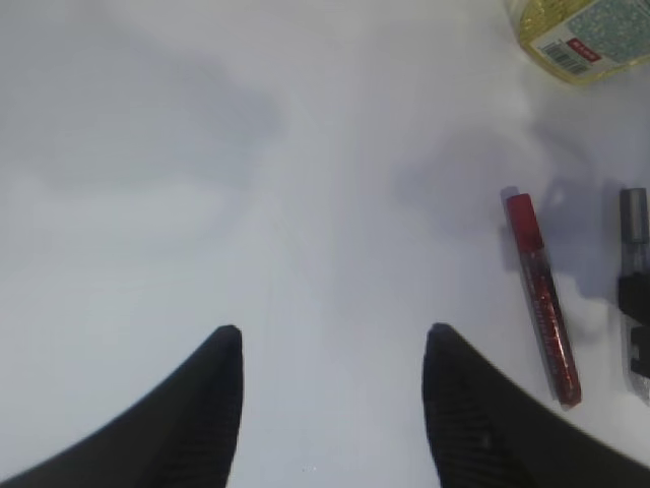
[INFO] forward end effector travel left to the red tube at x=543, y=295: 153mm.
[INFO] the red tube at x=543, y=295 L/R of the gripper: Right.
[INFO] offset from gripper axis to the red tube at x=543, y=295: 121mm to the right / 66mm down.
